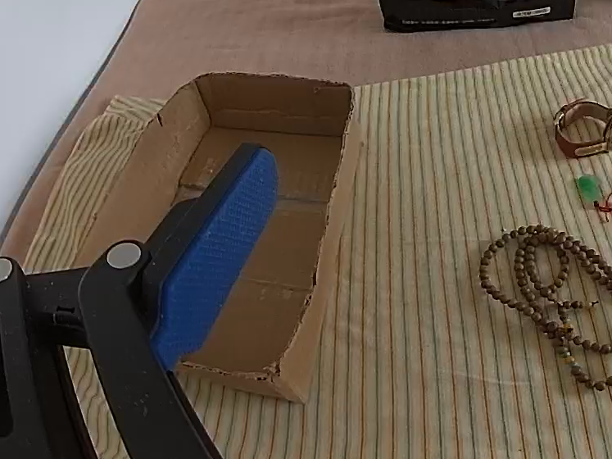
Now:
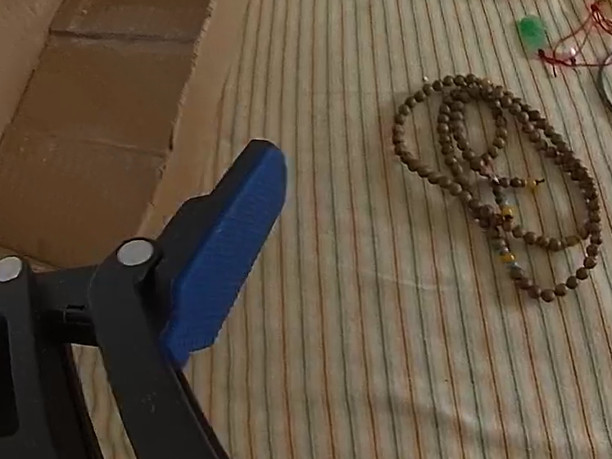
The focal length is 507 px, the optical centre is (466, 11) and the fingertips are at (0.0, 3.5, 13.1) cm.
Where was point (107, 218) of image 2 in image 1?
[256, 338]
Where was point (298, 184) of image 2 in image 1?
[405, 312]
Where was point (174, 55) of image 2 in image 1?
[296, 211]
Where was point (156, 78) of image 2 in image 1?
[284, 229]
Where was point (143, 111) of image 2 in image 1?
[276, 255]
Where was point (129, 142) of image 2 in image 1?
[265, 278]
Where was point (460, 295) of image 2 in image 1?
[532, 388]
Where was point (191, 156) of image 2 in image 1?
[322, 291]
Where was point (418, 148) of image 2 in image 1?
[499, 283]
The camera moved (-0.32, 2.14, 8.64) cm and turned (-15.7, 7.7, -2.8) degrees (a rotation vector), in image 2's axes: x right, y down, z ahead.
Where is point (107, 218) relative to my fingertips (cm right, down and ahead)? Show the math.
Match in image 1: (256, 338)
Lens distortion: too large to triangulate
Depth by eye ≈ 20.3 cm
Right of the camera ≈ -19.2 cm
Down from the camera ≈ 11.1 cm
From the fingertips = (right, down, depth) - fingertips = (-19.2, 11.1, 20.3) - (0.0, 3.5, 13.1) = (-19.2, 7.6, 7.2) cm
If I closed now, would that point be between the fingertips? no
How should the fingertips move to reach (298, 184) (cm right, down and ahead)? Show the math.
Match in image 1: (405, 312)
Lens distortion: too large to triangulate
Depth by eye ≈ 24.3 cm
Right of the camera ≈ -8.8 cm
Down from the camera ≈ 9.0 cm
From the fingertips = (right, down, depth) - fingertips = (-8.8, 9.0, 24.3) - (0.0, 3.5, 13.1) = (-8.8, 5.5, 11.2) cm
If I closed now, would that point be between the fingertips? no
